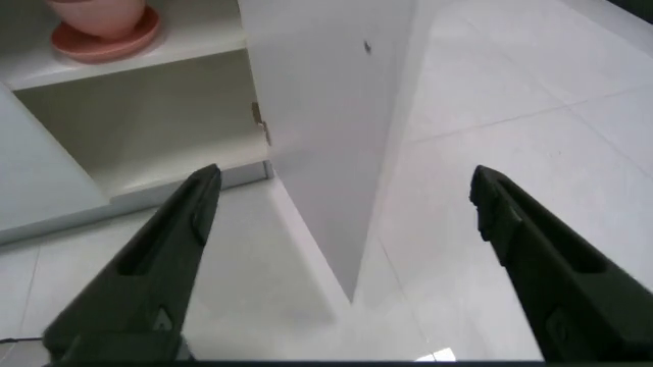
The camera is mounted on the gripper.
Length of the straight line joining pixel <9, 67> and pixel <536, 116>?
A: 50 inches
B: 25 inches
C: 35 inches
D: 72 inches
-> A: 50 inches
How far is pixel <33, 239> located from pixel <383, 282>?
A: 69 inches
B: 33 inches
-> B: 33 inches
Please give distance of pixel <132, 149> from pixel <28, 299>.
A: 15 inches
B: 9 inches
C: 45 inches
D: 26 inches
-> A: 15 inches
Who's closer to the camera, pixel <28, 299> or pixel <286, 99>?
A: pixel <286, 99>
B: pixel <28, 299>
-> A: pixel <286, 99>
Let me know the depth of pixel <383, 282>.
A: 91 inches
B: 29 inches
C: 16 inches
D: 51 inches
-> B: 29 inches
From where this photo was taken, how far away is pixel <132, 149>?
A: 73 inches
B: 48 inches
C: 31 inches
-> C: 31 inches
